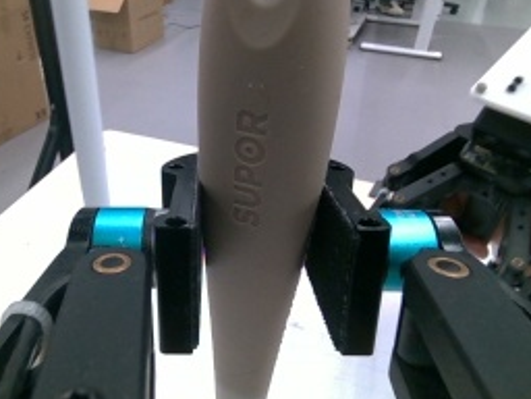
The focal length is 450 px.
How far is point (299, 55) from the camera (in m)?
0.07
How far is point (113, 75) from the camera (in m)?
2.52
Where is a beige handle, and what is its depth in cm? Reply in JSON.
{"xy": [272, 30], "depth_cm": 7.2}
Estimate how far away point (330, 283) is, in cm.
9.1
